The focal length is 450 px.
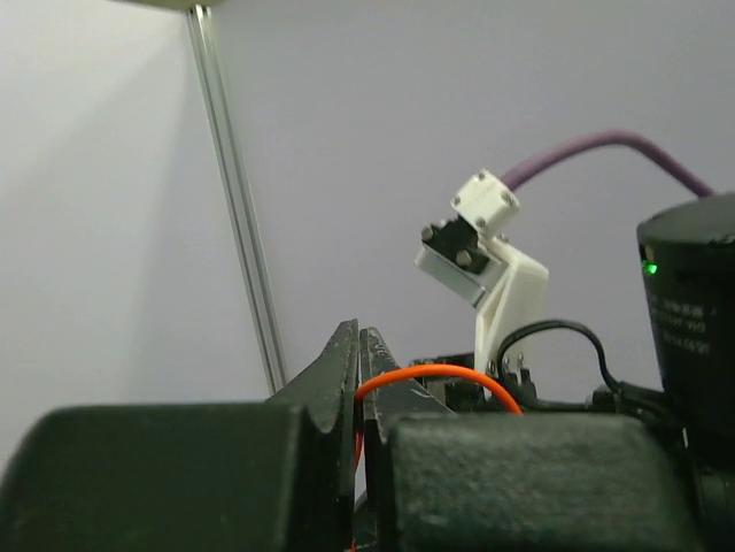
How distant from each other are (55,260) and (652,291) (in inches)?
24.37

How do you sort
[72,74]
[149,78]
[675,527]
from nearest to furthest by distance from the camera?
[675,527], [72,74], [149,78]

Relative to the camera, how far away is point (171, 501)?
1.15 inches

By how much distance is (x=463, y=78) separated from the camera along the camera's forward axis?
22.45 inches

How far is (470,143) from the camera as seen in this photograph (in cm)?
57.8

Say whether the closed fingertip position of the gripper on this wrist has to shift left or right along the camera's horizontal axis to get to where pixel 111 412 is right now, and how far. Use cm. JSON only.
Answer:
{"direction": "left", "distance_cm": 1.7}

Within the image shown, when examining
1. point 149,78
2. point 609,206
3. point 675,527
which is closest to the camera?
point 675,527

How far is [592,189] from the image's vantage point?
522mm

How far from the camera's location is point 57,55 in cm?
54.1

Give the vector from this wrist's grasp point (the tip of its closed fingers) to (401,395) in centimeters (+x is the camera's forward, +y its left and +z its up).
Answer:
(-6.4, -0.8, -0.2)

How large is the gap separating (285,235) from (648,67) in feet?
1.75

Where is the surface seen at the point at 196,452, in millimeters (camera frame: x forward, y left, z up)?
(31, 12, -12)

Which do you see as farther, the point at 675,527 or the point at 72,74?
the point at 72,74

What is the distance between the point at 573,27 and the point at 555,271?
11.24 inches

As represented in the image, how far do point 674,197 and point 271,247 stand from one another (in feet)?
1.86

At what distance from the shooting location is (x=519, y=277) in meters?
0.17

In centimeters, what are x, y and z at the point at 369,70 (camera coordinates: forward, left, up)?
(61.5, 0.0, 28.9)

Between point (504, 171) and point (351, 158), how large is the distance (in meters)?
0.22

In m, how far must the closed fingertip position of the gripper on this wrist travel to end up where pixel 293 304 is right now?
0.63

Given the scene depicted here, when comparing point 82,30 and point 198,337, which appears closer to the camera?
point 82,30

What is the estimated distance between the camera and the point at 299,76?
65.8 centimetres

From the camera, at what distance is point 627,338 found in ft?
1.75

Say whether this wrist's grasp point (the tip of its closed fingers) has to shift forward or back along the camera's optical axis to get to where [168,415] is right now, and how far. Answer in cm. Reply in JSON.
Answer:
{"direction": "back", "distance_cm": 11.6}

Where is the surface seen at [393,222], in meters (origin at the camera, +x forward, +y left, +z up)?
(0.648, -0.035, 0.083)

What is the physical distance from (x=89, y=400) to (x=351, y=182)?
458 millimetres

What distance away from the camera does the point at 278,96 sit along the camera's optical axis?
2.226 feet
